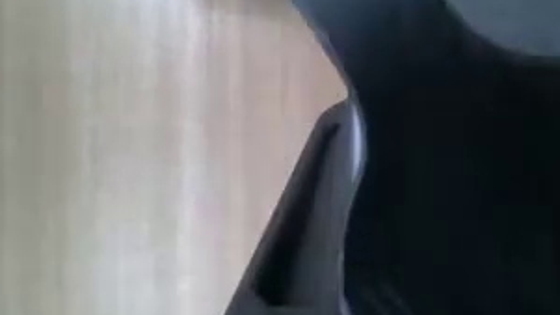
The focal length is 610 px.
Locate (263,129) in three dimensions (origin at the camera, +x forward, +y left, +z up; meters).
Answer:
(0.407, 0.009, 0.018)

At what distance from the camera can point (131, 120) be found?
371mm

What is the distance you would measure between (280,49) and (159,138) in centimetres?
10.2

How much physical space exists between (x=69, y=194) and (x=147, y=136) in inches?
2.03

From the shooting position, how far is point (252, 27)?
1.347 ft

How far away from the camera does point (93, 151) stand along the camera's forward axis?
0.363 m

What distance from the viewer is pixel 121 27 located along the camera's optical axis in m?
0.375

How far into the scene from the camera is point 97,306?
1.204 ft

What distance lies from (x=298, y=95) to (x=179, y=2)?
0.314ft

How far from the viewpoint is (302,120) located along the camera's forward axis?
0.420m

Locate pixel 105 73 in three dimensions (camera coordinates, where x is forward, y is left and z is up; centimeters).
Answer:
(36.9, 9.6, 4.8)

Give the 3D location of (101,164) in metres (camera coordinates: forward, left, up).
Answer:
(0.364, 0.096, -0.004)

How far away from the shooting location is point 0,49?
0.351 meters

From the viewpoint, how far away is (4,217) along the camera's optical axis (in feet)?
1.154

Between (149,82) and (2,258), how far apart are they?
0.121 m

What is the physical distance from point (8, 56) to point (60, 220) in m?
0.091

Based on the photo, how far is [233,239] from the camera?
0.390m

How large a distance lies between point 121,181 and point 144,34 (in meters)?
0.087
